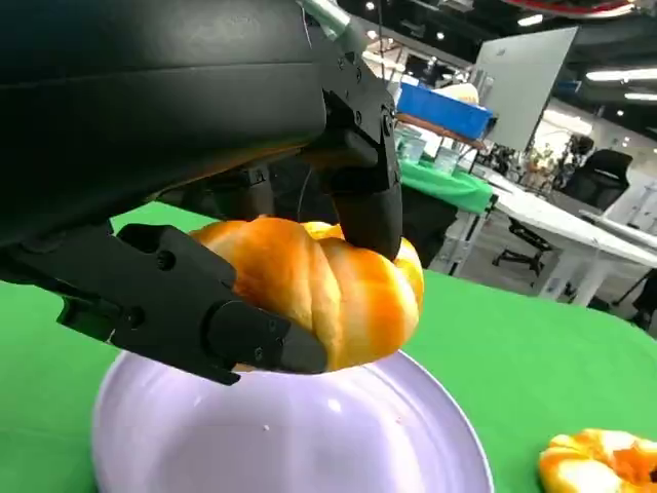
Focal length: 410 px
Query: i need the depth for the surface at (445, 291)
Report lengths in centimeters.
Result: approx. 51.0 cm
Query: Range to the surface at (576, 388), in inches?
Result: approx. 14.8 in
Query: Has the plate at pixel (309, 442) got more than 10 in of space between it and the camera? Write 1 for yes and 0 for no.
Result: 0
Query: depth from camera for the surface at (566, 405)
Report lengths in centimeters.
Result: approx. 34.2 cm
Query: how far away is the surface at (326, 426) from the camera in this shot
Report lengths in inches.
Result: approx. 9.0 in
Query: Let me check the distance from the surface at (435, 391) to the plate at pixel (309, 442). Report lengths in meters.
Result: approx. 0.091 m
